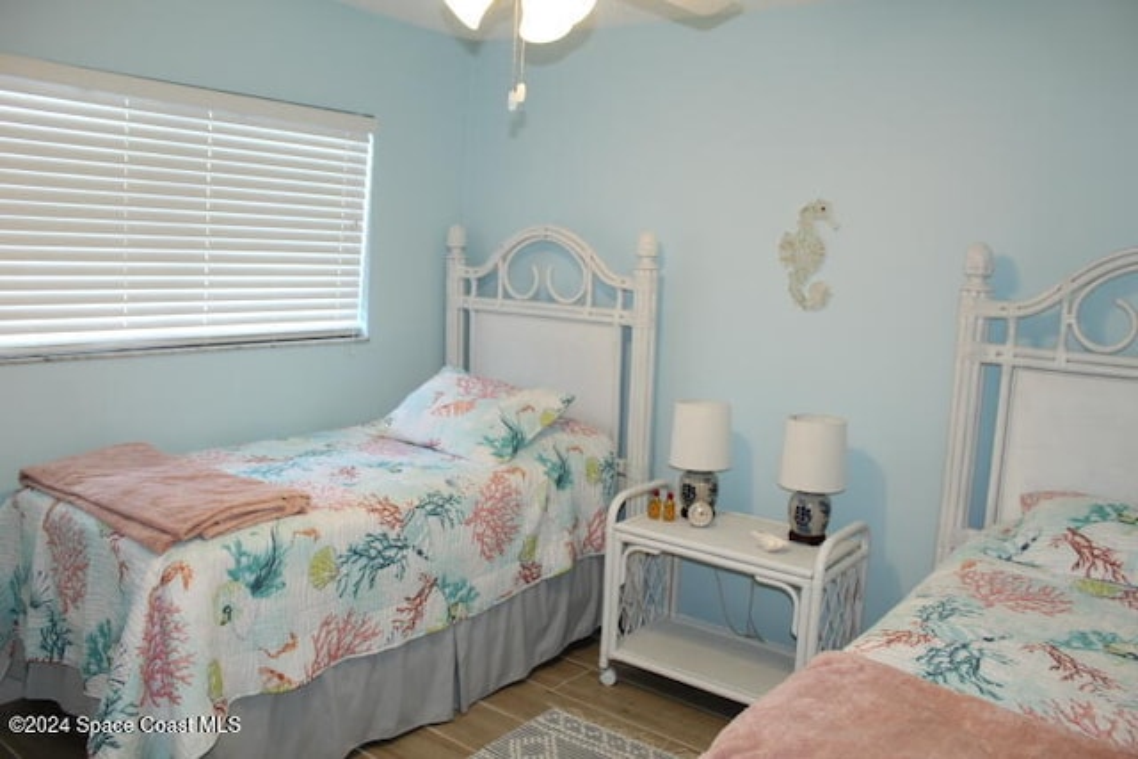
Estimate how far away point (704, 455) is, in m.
3.053
